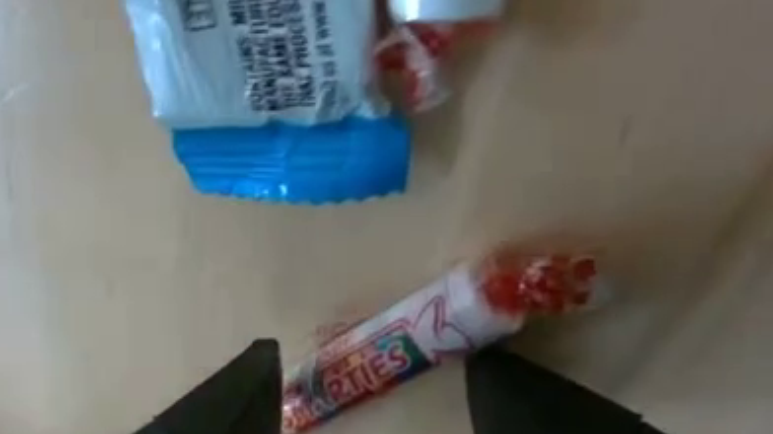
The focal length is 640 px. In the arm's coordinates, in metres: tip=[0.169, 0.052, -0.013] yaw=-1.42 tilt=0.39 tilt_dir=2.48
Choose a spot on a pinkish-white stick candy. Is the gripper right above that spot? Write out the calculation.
Pinkish-white stick candy: pixel (430, 338)
Going straight down, the gripper lands at: (380, 365)
Gap right in the picture: about 0.009 m
Gap up in the picture: about 0.010 m
Picture right, in the arm's axes = (cos(yaw), sin(yaw)) = (cos(-1.42), sin(-1.42)) = (0.150, -0.989)
Picture up, in the arm's axes = (-sin(yaw), cos(yaw)) = (0.989, 0.150)
Move = gap right * picture right + gap up * picture up = 0.009 * (0.150, -0.989) + 0.010 * (0.989, 0.150) = (0.011, -0.007) m
Target = tip + move = (0.169, 0.052) + (0.011, -0.007) = (0.180, 0.045) m
Distance to move = sqrt(0.011^2 + (-0.007)^2) = 0.013 m
Lined up (within 0.02 m)? 0.013 < 0.02, so yes
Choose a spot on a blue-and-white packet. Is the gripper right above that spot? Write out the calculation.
Blue-and-white packet: pixel (257, 30)
Going straight down, the gripper lands at: (380, 365)
Gap right in the picture: about -0.013 m
Gap up in the picture: about 0.059 m
Picture right, in the arm's axes = (cos(yaw), sin(yaw)) = (cos(-1.42), sin(-1.42)) = (0.150, -0.989)
Picture up, in the arm's axes = (-sin(yaw), cos(yaw)) = (0.989, 0.150)
Move = gap right * picture right + gap up * picture up = -0.013 * (0.150, -0.989) + 0.059 * (0.989, 0.150) = (0.056, 0.022) m
Target = tip + move = (0.169, 0.052) + (0.056, 0.022) = (0.225, 0.074) m
Distance to move = sqrt(0.056^2 + 0.022^2) = 0.060 m
Lined up (within 0.02 m)? 0.060 >= 0.02, so no
